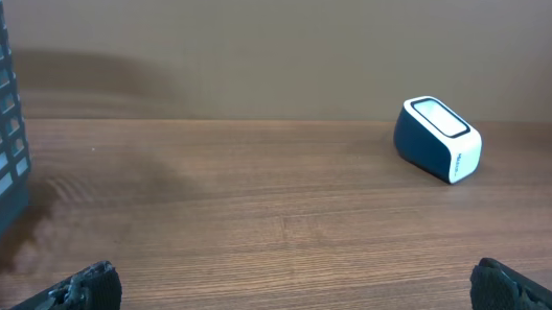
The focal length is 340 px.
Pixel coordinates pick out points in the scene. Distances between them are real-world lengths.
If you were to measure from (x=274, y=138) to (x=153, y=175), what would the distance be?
20.2 cm

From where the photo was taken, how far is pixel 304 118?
2.110ft

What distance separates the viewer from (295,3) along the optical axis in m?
0.542

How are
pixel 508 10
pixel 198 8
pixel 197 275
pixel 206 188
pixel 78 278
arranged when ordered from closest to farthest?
pixel 78 278, pixel 197 275, pixel 206 188, pixel 198 8, pixel 508 10

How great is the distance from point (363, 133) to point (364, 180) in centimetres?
15.8

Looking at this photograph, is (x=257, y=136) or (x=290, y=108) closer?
(x=257, y=136)

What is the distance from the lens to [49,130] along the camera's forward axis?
0.544 m

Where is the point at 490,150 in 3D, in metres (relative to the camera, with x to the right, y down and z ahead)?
(0.379, -0.007, 0.573)

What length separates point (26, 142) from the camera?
0.383 meters

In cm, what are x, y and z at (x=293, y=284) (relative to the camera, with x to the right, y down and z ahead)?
(1.6, 11.9, 30.8)

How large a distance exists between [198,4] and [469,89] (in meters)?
0.526

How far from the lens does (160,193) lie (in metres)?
0.418

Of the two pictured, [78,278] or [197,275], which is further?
[197,275]

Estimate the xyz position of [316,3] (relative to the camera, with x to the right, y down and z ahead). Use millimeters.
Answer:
(65, -243, 545)

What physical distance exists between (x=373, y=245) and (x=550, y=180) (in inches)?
13.93

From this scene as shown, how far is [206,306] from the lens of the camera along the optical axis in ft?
0.931

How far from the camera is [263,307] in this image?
286mm

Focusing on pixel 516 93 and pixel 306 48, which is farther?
pixel 516 93

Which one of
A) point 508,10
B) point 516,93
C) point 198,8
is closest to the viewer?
point 198,8

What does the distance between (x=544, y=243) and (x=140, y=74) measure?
2.030ft

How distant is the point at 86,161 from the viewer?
1.554 ft

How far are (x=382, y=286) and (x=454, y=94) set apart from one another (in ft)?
1.612

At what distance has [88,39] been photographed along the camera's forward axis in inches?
21.30
